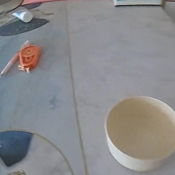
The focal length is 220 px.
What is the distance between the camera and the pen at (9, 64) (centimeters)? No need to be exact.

51 centimeters

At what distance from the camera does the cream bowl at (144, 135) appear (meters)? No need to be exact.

0.34 meters

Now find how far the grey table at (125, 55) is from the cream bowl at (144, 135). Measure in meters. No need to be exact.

0.22 meters

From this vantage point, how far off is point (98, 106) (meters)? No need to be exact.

0.40 meters

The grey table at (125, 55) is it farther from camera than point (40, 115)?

Yes

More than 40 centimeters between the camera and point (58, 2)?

Yes

